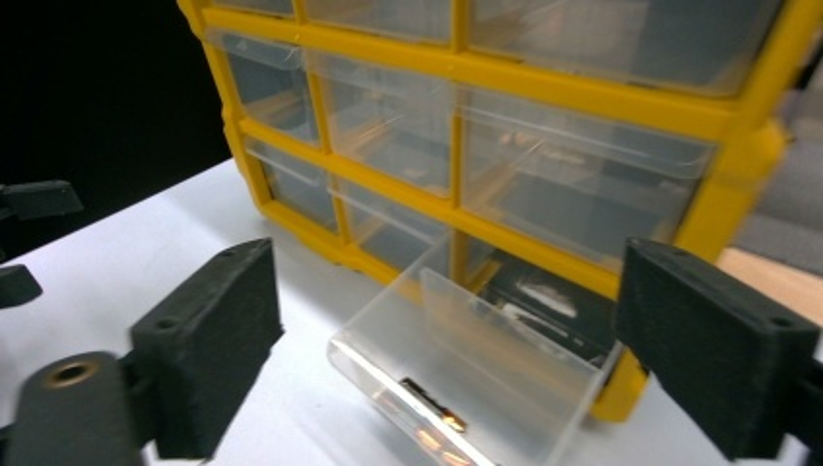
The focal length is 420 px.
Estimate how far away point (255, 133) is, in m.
0.381
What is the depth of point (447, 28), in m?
0.206
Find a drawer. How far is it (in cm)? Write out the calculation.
Position in the image: (585, 179)
Opposite edges: (465, 159), (684, 211)
Size in the image = √((684 − 465)² + (211 − 159)²) = 225 px
Actual size ≈ 11.0 cm
Depth = focal length × actual size / size in the image = 420 × 11.0 / 225 = 20.5 cm
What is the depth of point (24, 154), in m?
0.745
